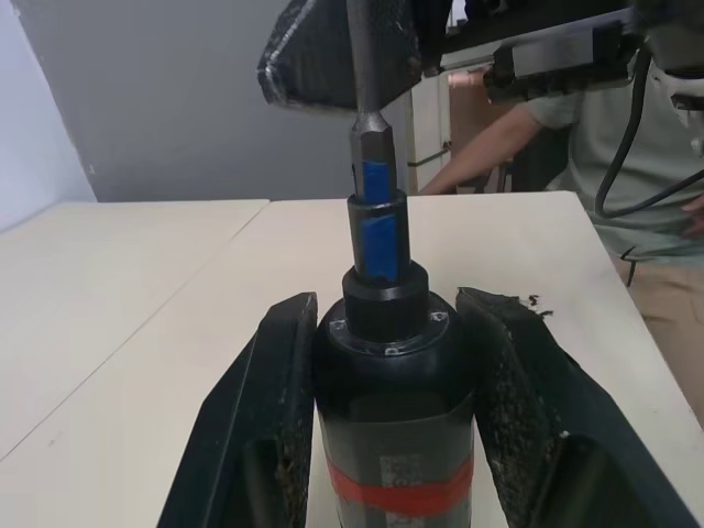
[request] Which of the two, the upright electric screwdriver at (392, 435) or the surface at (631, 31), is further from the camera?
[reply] The surface at (631, 31).
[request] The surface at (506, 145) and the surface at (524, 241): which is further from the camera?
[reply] The surface at (506, 145).
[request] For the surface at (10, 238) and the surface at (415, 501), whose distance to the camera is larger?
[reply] The surface at (10, 238).
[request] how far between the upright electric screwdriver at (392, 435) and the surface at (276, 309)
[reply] 0.031 meters.
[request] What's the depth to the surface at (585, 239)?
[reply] 0.407 meters.
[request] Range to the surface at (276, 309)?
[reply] 0.081 meters.
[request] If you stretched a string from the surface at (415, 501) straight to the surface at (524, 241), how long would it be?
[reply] 0.369 meters.
